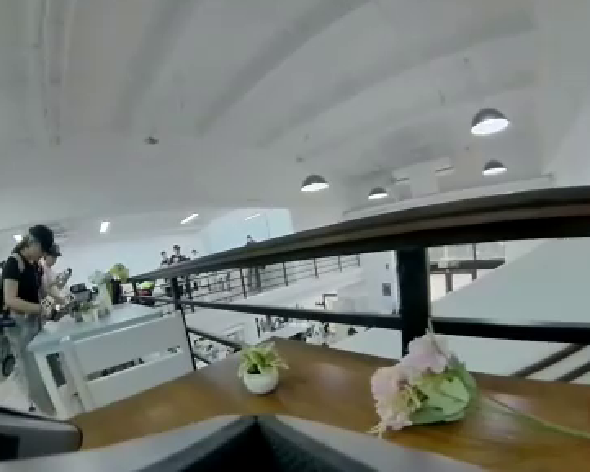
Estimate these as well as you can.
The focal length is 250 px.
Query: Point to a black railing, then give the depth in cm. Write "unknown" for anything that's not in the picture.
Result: [461, 221], 41 cm
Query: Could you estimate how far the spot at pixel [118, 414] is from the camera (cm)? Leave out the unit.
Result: 29
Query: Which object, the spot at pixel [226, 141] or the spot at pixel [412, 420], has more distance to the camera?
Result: spot at pixel [226, 141]
